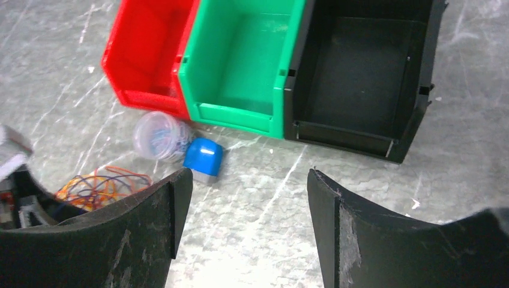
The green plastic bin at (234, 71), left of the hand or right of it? Left.
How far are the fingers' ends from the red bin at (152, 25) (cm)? It measures 33.2 cm.
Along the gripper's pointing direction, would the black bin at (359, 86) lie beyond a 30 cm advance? No.
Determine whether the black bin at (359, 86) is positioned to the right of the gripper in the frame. Yes.
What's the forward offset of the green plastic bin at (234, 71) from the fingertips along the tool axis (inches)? 8.7 in in the pointing direction.
